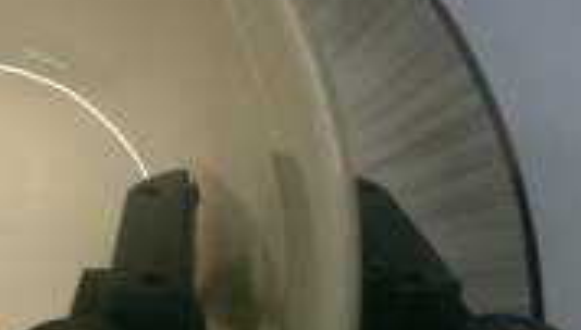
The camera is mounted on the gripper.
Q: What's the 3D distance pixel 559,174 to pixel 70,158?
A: Around 89 mm, point to point.
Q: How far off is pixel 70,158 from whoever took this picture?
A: Maybe 114 mm.
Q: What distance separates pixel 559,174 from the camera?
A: Somewhere near 139 mm.
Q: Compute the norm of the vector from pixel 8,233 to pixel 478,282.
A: Around 76 mm, point to point.
